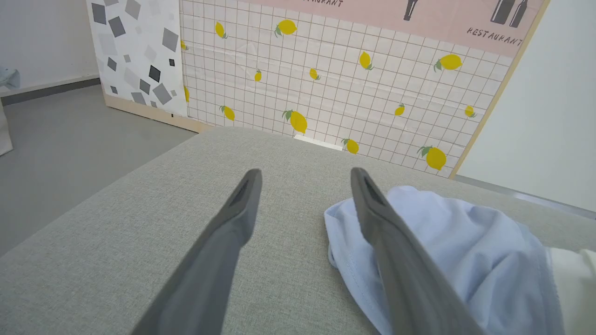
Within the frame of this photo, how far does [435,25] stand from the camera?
2.398ft

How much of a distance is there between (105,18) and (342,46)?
1.117 metres

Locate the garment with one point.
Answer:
[447,251]

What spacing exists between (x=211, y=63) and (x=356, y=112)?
669 millimetres

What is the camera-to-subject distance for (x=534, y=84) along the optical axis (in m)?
0.845

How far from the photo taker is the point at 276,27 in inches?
33.99

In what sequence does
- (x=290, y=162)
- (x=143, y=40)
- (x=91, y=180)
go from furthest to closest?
(x=143, y=40), (x=91, y=180), (x=290, y=162)

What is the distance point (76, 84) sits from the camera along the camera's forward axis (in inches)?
57.85

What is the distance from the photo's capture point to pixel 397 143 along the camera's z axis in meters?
0.942

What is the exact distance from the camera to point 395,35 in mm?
774

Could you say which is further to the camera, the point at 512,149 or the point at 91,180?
the point at 512,149

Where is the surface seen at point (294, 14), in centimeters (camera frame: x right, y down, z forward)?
(-0.7, -53.1, 82.6)

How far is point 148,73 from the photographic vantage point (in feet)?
3.663

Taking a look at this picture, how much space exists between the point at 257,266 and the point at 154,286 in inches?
3.62

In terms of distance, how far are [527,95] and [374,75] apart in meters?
0.641

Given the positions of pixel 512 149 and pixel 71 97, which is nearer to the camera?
pixel 512 149

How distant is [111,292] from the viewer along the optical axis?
7.47 inches

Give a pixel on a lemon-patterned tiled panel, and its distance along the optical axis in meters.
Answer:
(335, 79), 0.894 meters

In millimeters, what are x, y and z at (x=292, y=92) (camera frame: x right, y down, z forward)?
(-19, -284, 965)
